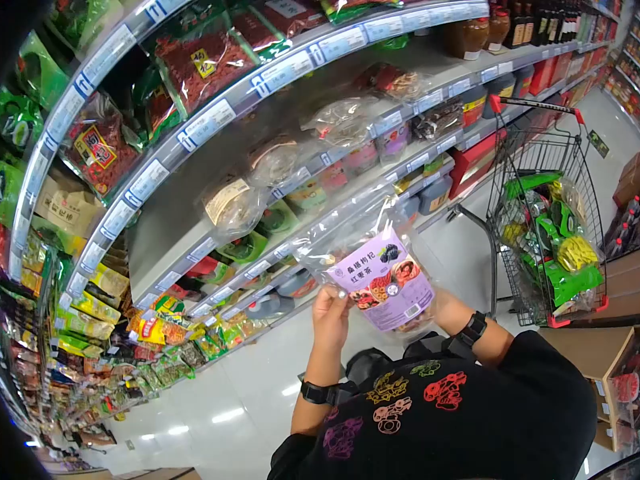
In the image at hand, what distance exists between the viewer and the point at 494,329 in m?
0.329

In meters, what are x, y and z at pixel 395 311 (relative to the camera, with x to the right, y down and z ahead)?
(0.106, 0.102, 0.328)

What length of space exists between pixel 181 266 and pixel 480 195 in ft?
5.120

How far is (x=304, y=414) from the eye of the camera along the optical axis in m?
0.347

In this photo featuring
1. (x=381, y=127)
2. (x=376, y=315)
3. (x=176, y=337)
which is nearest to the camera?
(x=376, y=315)

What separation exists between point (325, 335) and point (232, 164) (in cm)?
56.1

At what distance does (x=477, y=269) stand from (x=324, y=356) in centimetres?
130.8

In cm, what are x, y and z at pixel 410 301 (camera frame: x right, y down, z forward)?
(12.5, 8.6, 32.0)

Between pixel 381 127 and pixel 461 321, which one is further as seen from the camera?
pixel 381 127

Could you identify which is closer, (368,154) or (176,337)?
(368,154)

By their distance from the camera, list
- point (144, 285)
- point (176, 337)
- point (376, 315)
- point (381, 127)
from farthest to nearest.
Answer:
1. point (176, 337)
2. point (144, 285)
3. point (381, 127)
4. point (376, 315)

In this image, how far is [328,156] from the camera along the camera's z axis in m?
0.526

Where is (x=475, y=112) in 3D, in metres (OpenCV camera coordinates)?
(0.580, -0.490, 0.709)

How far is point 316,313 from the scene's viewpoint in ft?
1.192

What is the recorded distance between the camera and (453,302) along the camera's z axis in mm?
366

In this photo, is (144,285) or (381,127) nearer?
(381,127)

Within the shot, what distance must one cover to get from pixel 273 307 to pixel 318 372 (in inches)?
33.73

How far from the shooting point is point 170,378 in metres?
1.514

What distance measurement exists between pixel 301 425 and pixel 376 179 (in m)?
0.693

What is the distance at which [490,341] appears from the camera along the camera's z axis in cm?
32.3

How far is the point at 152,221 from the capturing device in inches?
28.40

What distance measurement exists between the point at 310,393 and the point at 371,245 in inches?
10.44

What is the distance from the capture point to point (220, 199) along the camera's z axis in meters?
0.481
